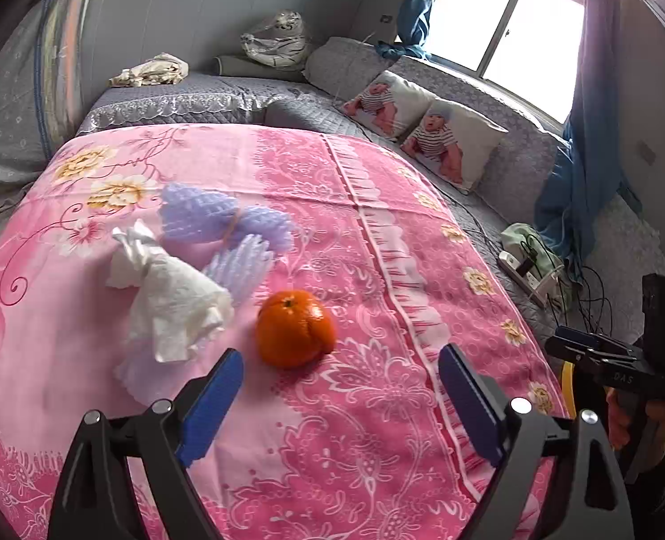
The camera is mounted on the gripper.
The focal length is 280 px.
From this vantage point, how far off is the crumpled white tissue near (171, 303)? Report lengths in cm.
12.3 cm.
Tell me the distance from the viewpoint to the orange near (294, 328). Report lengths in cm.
17.7 cm.
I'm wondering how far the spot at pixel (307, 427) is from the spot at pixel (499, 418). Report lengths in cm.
13.4 cm.
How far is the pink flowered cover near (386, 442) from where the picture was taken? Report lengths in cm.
16.4 cm.
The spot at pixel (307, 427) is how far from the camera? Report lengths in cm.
16.1 cm.
